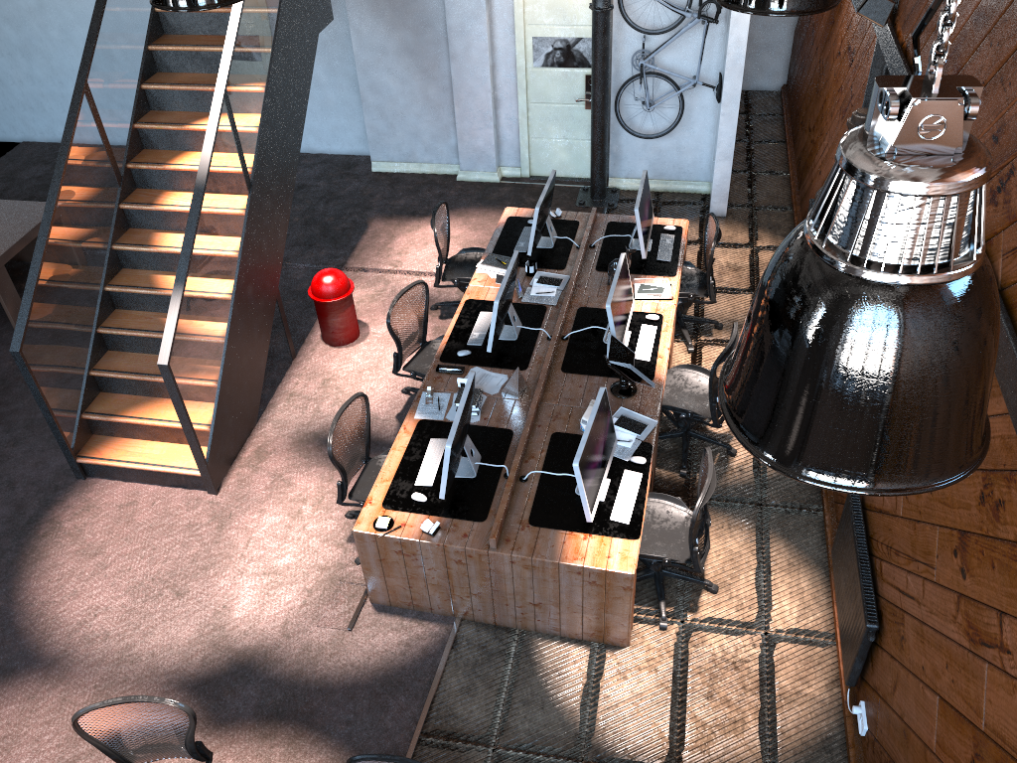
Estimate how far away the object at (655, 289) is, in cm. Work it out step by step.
Edge pixels: (633, 288), (672, 289)
Real size ≈ 31.7 cm
Size in the image = √((672 − 633)² + (289 − 288)²) = 39 px
Focal length ≈ 880 px
Distance = focal length × real size ÷ size in the image = 880 × 31.7 ÷ 39 = 715.3 cm
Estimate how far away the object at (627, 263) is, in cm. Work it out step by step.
Edge pixels: (607, 275), (639, 251)
Real size ≈ 32.7 cm
Size in the image = √((639 − 607)² + (275 − 251)²) = 40 px
Distance = focal length × real size ÷ size in the image = 880 × 32.7 ÷ 40 = 719.4 cm
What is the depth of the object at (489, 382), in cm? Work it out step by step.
Edge pixels: (466, 375), (503, 385)
Real size ≈ 28.0 cm
Size in the image = √((503 − 466)² + (385 − 375)²) = 38 px
Distance = focal length × real size ÷ size in the image = 880 × 28.0 ÷ 38 = 648.4 cm
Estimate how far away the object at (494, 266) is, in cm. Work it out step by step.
Edge pixels: (477, 264), (505, 273)
Real size ≈ 26.0 cm
Size in the image = √((505 − 477)² + (273 − 264)²) = 29 px
Distance = focal length × real size ÷ size in the image = 880 × 26.0 ÷ 29 = 789.0 cm
